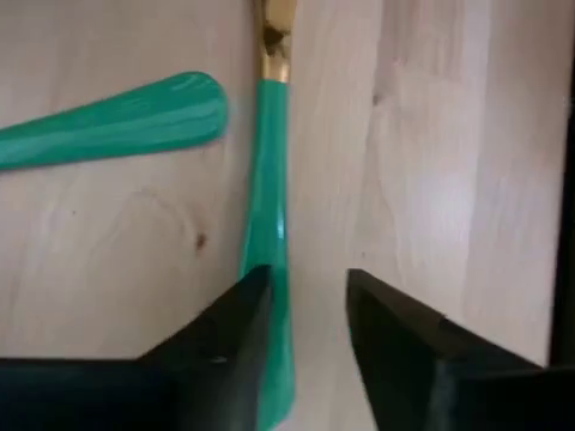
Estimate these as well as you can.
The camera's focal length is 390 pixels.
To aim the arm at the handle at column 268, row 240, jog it 0.008 metres left and 0.015 metres up.
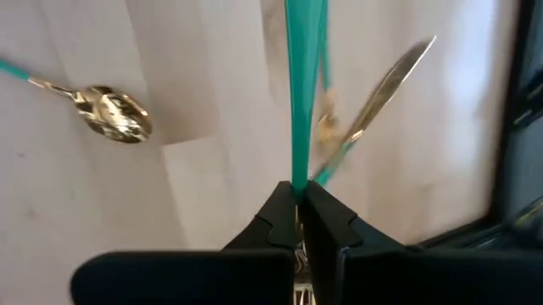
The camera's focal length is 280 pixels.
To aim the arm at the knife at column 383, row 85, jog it 0.099 metres right and 0.022 metres up.
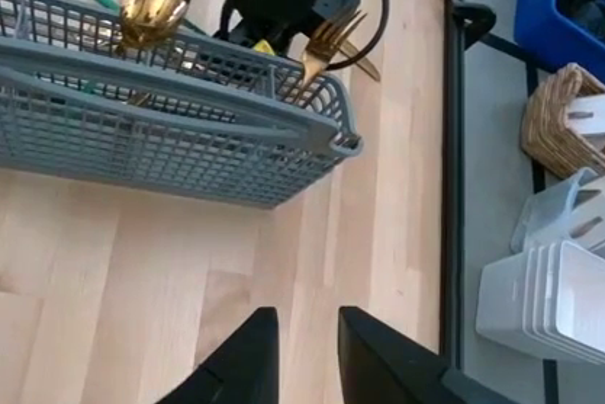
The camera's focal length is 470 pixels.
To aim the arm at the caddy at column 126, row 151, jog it 0.119 metres left and 0.000 metres up.
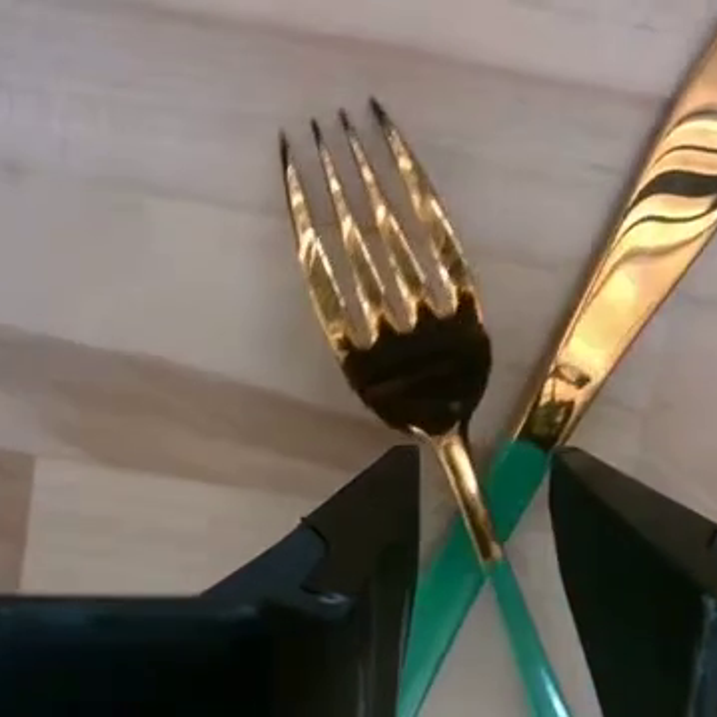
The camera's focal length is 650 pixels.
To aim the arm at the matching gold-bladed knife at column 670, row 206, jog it 0.034 metres right and 0.043 metres up.
